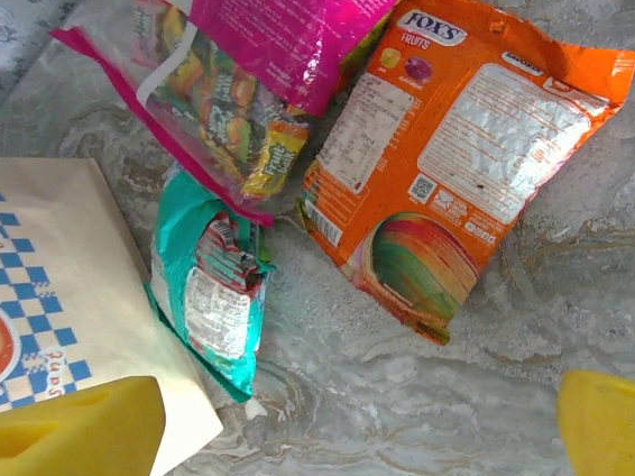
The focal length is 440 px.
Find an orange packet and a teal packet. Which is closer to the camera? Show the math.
Orange packet: pixel (470, 106), depth ≈ 20.9 cm
Teal packet: pixel (211, 268), depth ≈ 27.7 cm
Comparison: 20.9 < 27.7
Closer: orange packet
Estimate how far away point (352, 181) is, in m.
0.24
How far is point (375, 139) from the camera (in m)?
0.23
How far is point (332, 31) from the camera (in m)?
0.23
